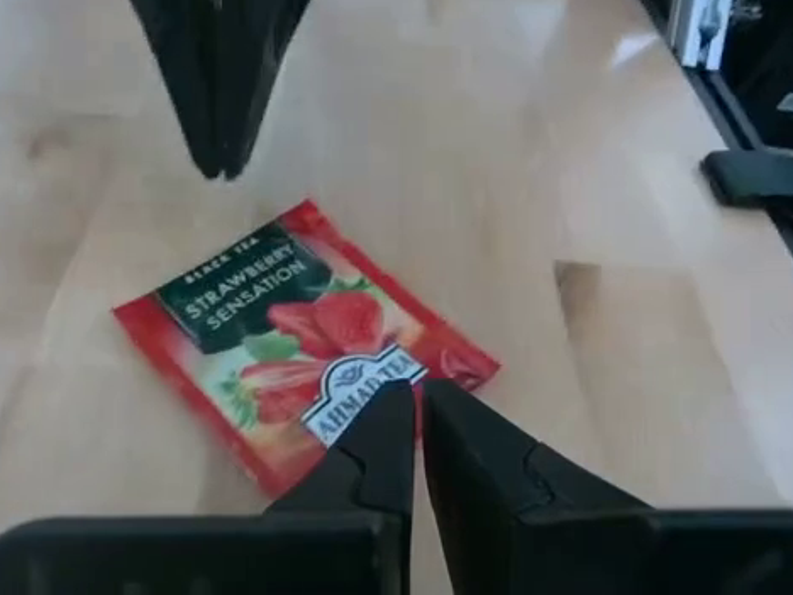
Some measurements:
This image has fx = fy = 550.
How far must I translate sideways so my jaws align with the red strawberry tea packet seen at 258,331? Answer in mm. Left: 37 millimetres.
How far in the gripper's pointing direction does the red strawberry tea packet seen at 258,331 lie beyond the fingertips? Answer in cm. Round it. 3 centimetres.
